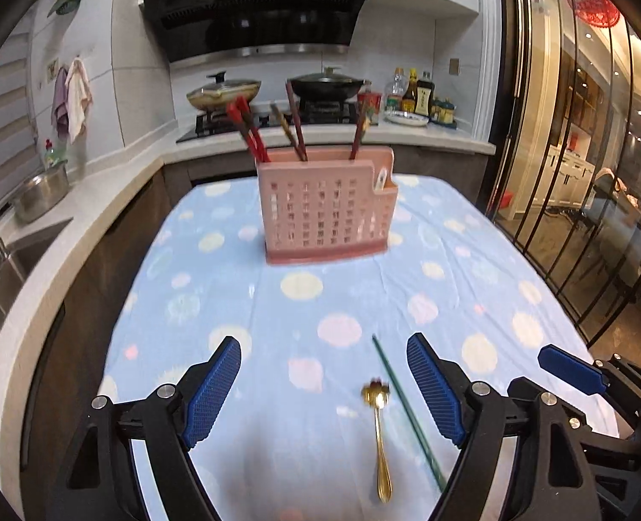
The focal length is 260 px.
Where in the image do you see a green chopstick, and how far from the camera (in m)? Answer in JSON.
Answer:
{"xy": [406, 415], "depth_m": 0.206}

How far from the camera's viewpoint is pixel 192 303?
30.4 cm

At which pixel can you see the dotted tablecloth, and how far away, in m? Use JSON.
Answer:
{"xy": [245, 296], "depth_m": 0.318}

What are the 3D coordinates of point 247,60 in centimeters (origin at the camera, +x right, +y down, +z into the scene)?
(-36.8, -100.0, 98.3)

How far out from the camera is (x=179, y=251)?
1.263 feet

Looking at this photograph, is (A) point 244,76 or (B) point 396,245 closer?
(B) point 396,245

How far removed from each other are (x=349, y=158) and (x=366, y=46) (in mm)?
1229

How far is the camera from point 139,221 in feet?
1.921

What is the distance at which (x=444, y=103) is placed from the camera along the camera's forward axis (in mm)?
1014

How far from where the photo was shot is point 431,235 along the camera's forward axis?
43.3 centimetres

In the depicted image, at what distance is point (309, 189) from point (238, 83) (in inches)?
34.72

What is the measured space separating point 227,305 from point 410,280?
24.6 centimetres

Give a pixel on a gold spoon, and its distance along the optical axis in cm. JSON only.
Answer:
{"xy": [381, 440], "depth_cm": 18.9}

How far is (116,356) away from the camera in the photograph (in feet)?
0.760

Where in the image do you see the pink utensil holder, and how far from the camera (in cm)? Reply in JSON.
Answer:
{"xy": [328, 214], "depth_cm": 32.6}

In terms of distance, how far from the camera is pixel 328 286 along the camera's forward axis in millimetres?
335

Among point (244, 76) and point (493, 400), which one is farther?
point (244, 76)

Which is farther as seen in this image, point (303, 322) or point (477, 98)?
point (477, 98)

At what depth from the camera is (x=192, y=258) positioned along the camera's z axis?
0.372 meters

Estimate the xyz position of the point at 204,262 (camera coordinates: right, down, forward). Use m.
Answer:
(-0.174, 0.003, 0.366)

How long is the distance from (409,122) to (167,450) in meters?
1.143
